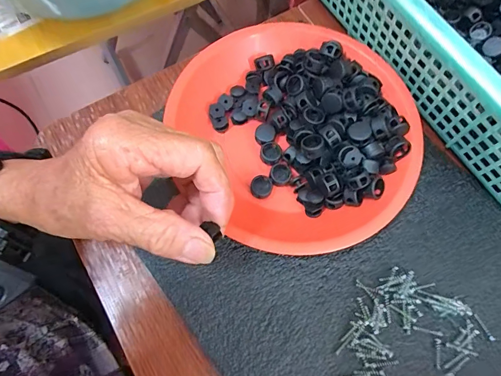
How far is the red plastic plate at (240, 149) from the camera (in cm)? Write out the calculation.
Edges: (162, 122), (421, 122)
Physical size: about 20.7 cm
Apparent size = 421 - 162 = 259 px
Focal length: about 340 px
Depth = focal length * physical size / apparent size = 340 * 20.7 / 259 = 27.2 cm
